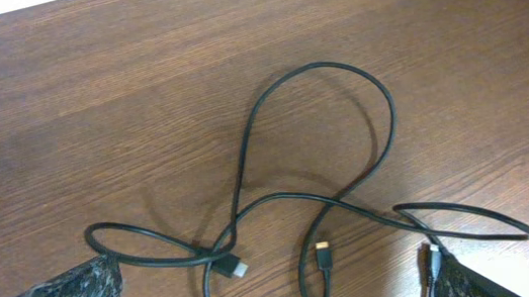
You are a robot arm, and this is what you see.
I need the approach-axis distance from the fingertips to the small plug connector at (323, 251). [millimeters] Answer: 186 millimetres.
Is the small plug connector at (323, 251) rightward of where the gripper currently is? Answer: Yes.
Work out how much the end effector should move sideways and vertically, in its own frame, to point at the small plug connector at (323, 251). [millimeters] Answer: Right by 39 millimetres and down by 157 millimetres.
